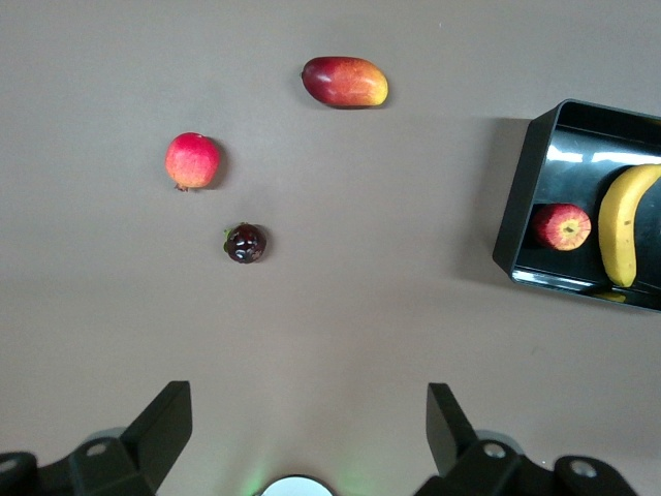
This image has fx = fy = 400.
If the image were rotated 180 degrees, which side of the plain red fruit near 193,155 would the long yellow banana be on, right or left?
Left
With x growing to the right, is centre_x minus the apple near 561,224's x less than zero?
Yes
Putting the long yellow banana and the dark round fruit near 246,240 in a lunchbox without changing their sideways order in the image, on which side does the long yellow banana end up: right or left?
Right
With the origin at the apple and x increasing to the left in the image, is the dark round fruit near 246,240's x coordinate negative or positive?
Positive
